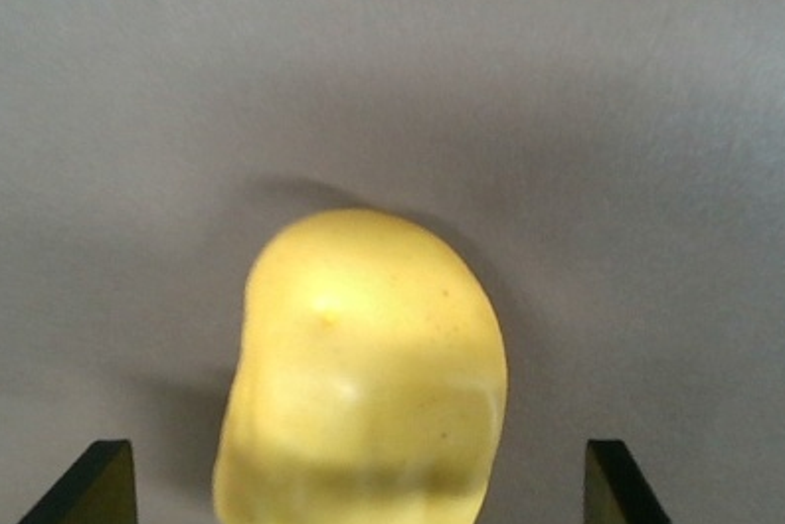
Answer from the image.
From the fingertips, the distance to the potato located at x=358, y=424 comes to 3.5cm.
